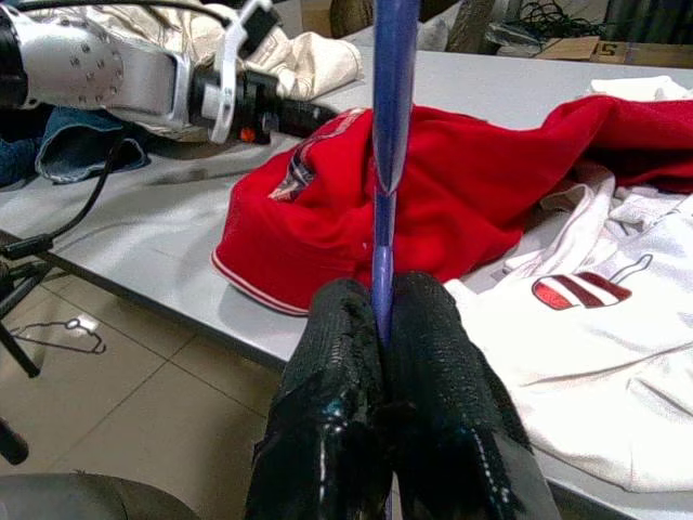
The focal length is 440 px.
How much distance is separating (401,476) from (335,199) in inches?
8.18

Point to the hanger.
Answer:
(391, 108)

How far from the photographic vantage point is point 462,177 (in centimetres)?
26.0

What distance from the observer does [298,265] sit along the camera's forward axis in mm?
254

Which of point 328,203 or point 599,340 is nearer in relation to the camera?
point 599,340

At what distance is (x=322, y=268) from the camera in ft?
0.818

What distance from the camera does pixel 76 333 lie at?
1299 millimetres

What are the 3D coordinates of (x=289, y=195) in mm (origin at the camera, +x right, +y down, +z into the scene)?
(-38, -39, 282)

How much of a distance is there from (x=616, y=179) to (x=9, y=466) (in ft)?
4.197

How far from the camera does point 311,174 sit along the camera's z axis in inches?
11.00

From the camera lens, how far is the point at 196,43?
59.7 cm

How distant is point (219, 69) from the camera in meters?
0.351

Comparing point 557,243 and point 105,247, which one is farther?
point 105,247

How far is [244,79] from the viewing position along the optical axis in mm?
359

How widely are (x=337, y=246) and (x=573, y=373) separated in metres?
0.132

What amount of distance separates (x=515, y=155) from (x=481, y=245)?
0.059 m

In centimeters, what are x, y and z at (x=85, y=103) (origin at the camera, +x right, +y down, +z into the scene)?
(-18.8, -10.9, 30.9)

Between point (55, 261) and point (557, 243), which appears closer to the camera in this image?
point (557, 243)
